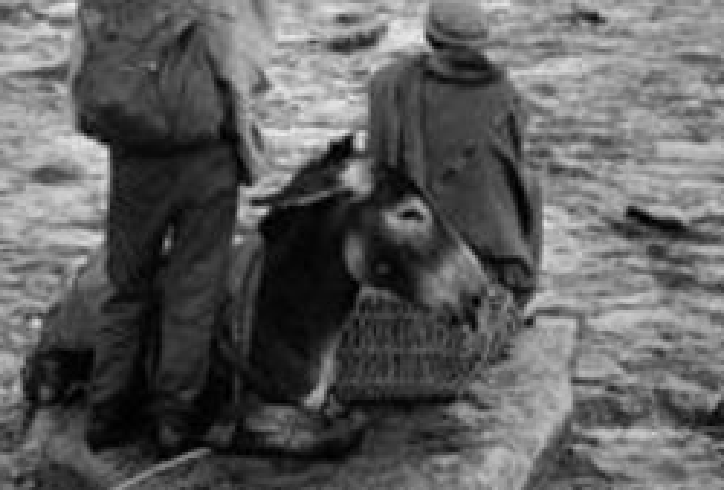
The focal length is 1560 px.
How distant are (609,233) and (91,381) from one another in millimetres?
3942

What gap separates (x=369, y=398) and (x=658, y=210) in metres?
3.65

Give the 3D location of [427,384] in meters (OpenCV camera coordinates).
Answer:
(0.20, 0.44, 5.08)

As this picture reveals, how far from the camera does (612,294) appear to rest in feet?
24.0

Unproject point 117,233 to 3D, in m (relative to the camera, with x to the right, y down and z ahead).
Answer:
(-0.73, -0.03, 4.65)

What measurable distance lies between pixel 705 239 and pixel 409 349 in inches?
137

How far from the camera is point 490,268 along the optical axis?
18.4 ft

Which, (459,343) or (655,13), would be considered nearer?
(459,343)

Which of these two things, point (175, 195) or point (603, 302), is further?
point (603, 302)

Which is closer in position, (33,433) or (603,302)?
(33,433)

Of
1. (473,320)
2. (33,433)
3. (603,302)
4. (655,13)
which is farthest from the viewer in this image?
(655,13)

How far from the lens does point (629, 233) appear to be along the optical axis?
8.20 m

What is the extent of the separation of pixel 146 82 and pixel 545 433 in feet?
5.96

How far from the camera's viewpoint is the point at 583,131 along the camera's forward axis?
33.9 feet

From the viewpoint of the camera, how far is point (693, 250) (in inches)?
312

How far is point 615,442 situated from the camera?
573 cm

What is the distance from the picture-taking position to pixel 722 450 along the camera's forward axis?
570 cm

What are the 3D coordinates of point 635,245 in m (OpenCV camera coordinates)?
(1.36, 0.00, 8.02)

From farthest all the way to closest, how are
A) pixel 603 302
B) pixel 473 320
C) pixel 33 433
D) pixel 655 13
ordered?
1. pixel 655 13
2. pixel 603 302
3. pixel 33 433
4. pixel 473 320

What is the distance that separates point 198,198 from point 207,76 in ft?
1.24

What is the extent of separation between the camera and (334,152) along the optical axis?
4.43 m

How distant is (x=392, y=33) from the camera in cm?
1371

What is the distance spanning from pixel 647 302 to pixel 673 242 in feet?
3.20
